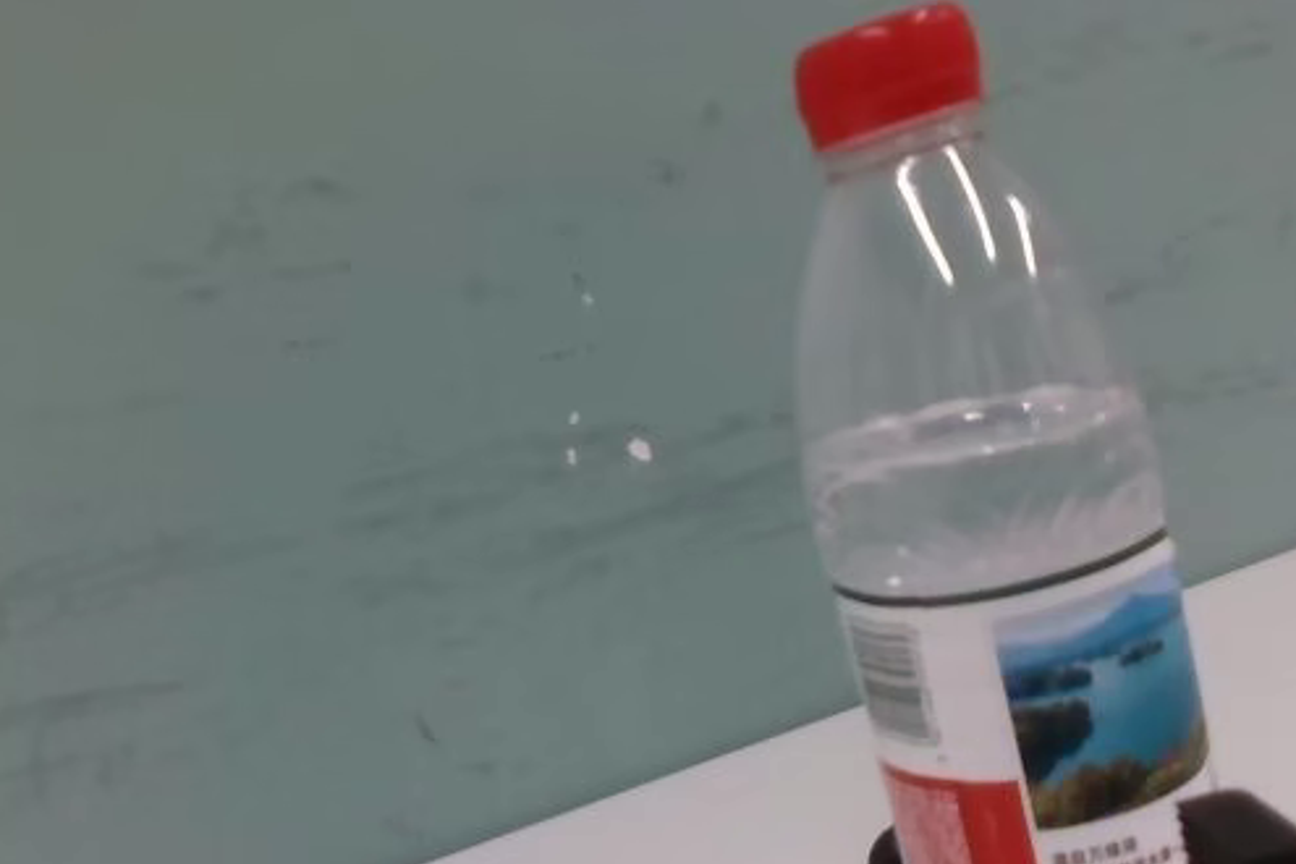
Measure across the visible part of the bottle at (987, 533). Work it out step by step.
Real span ≈ 6.0 cm
Edge pixels: (829, 565), (1160, 499)
Span in the image = √((1160 − 829)² + (565 − 499)²) = 338 px
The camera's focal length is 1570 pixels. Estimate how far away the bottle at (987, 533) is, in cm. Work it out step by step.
Distance from the camera = focal length × real span ÷ span in the image = 1570 × 6.0 ÷ 338 = 27.9 cm
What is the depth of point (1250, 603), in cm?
62.5
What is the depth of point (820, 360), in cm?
30.0
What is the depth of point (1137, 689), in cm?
28.5
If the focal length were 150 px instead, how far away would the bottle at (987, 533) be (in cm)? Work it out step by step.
Distance from the camera = focal length × real span ÷ span in the image = 150 × 6.0 ÷ 338 = 2.7 cm
